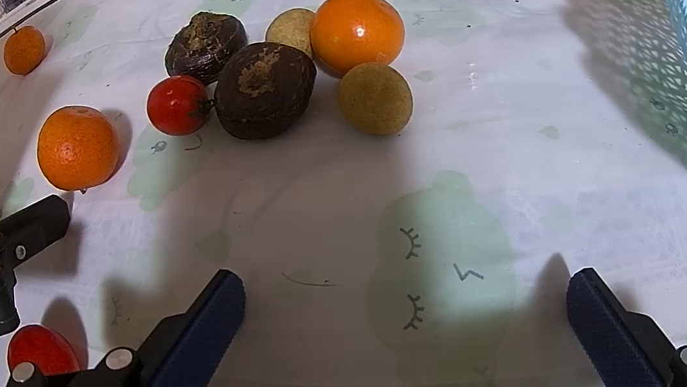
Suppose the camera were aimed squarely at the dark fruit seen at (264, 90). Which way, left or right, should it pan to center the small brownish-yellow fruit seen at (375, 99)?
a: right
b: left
a
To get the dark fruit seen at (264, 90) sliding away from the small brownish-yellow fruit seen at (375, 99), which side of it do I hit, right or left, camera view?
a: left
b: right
b
